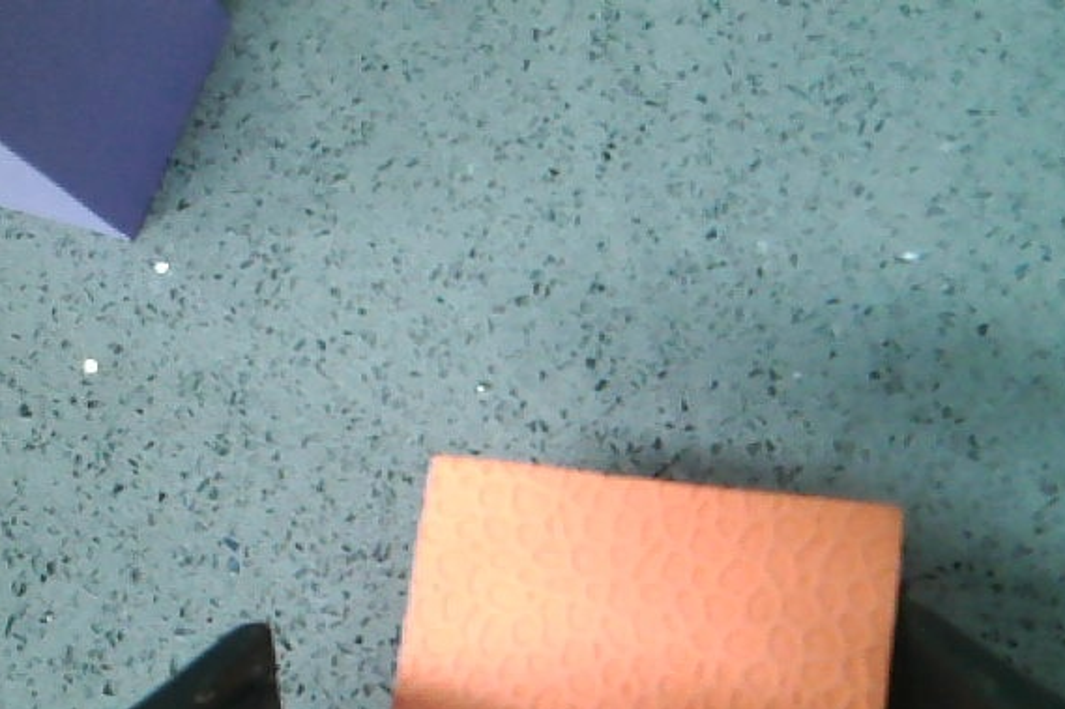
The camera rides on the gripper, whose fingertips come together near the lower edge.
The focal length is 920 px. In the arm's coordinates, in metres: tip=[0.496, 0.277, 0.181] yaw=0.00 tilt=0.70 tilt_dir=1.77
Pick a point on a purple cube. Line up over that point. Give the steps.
Purple cube: at (79, 94)
Going straight down, the gripper lands at: (582, 680)
Offset right in the image ~ -0.097 m
Offset up in the image ~ 0.113 m
Image right, in the arm's axes = (cos(yaw), sin(yaw)) = (cos(0.00), sin(0.00)) = (1.000, 0.000)
Image up, in the arm's axes = (-sin(yaw), cos(yaw)) = (0.000, 1.000)
Move = offset right * image right + offset up * image up = -0.097 * (1.000, 0.000) + 0.113 * (0.000, 1.000) = (-0.097, 0.113) m
Goal = tip + move = (0.496, 0.277) + (-0.097, 0.113) = (0.399, 0.390) m
Length of the move = sqrt((-0.097)**2 + 0.113**2) = 0.149 m
Lined up before moving (within 0.02 m)? 0.149 >= 0.02, so no
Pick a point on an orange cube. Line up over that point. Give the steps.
Orange cube: at (639, 672)
Going straight down, the gripper lands at: (582, 680)
Offset right in the image ~ 0.008 m
Offset up in the image ~ 0.000 m
Image right, in the arm's axes = (cos(yaw), sin(yaw)) = (cos(0.00), sin(0.00)) = (1.000, 0.000)
Image up, in the arm's axes = (-sin(yaw), cos(yaw)) = (0.000, 1.000)
Move = offset right * image right + offset up * image up = 0.008 * (1.000, 0.000) + 0.000 * (0.000, 1.000) = (0.008, 0.000) m
Goal = tip + move = (0.496, 0.277) + (0.008, 0.000) = (0.504, 0.277) m
Length of the move = sqrt(0.008**2 + 0.000**2) = 0.008 m
Lined up before moving (within 0.02 m)? 0.008 < 0.02, so yes
